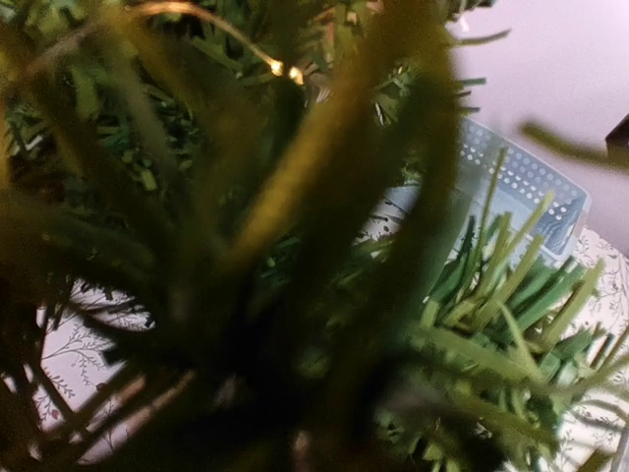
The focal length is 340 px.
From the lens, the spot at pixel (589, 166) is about 45.3 cm away.
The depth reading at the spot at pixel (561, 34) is 39.0 cm.
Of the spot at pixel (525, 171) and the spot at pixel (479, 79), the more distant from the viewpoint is the spot at pixel (479, 79).
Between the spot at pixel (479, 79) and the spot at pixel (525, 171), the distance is 23.7 cm.
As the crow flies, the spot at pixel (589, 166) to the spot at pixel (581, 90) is 13.7 cm.
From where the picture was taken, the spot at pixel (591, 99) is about 40.2 cm away.
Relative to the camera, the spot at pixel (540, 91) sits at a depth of 47.2 cm.
